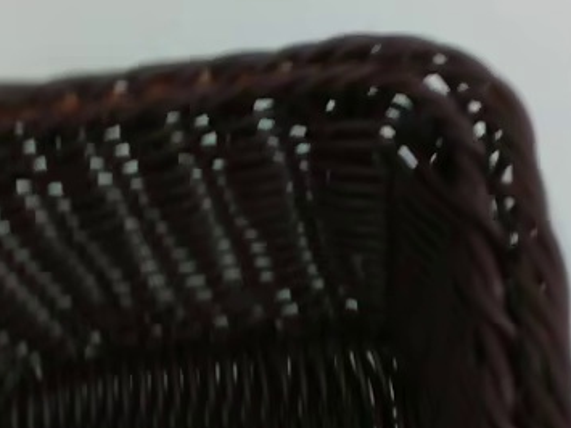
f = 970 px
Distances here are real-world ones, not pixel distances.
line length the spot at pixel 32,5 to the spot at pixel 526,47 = 8.2in
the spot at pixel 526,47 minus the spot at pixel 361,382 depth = 2.7in
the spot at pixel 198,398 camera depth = 12.0in
